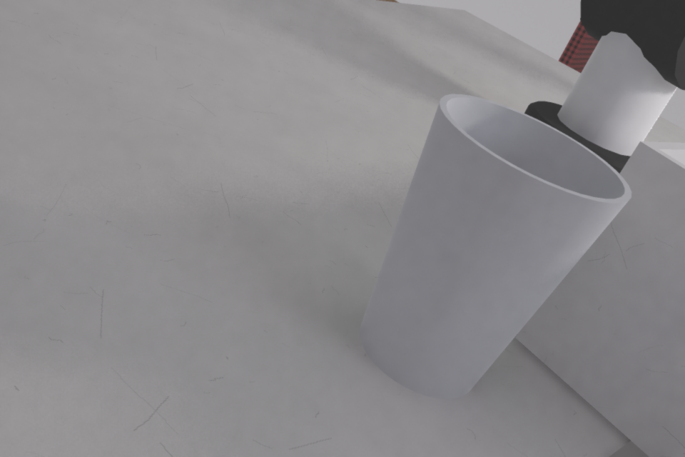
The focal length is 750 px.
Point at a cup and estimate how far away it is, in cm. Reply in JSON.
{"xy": [481, 242], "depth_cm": 28.2}
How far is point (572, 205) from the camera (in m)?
0.27
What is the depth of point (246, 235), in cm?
38.1
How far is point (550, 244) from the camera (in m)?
0.28
